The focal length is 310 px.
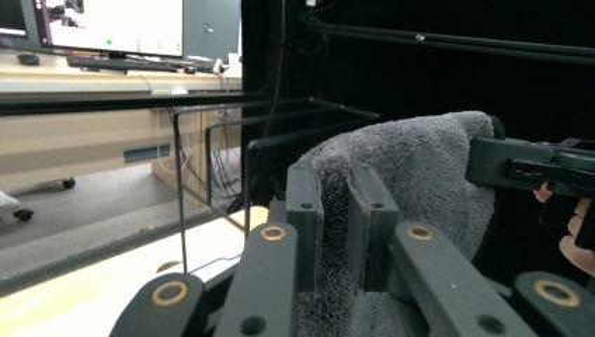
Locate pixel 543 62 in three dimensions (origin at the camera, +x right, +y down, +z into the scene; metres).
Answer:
(0.696, -0.301, 0.856)

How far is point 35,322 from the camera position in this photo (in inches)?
14.26

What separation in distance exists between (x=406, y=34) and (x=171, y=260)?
3.272ft

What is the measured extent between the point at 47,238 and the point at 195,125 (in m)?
0.82

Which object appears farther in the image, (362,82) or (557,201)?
(362,82)

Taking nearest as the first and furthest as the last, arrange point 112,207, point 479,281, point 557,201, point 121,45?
point 479,281 < point 557,201 < point 121,45 < point 112,207

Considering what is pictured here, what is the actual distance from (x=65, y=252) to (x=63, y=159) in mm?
407

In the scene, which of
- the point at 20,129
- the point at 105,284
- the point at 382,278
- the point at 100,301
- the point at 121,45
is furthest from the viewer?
the point at 121,45

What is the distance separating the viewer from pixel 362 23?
3.970 ft

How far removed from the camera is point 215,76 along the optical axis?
5.076 feet

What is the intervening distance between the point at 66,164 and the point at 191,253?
1048 millimetres

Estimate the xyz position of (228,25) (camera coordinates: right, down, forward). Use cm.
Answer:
(-108.8, -222.0, 471.7)

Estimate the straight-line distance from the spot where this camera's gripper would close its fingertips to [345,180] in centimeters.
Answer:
1.6

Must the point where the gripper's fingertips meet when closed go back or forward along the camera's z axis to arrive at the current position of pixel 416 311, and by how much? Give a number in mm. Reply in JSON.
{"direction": "back", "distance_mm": 46}

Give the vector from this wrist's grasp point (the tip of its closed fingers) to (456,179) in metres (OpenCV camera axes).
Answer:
(0.078, -0.002, 0.054)

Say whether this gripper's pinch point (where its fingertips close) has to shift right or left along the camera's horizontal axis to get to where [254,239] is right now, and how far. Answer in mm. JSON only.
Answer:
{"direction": "left", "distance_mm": 19}

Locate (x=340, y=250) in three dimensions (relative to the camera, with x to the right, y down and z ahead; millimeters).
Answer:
(14, 27, 99)

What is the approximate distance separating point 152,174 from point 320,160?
2165 mm

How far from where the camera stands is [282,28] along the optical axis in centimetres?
129.0

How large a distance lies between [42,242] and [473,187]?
1.70m

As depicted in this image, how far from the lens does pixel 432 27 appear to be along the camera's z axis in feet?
3.39

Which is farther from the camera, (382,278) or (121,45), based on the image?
(121,45)

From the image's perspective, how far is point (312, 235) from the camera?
0.260ft

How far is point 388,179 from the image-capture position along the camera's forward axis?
12.5 cm

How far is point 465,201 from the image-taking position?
0.17m

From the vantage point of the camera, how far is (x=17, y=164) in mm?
1103

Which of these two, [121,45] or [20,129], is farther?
[121,45]
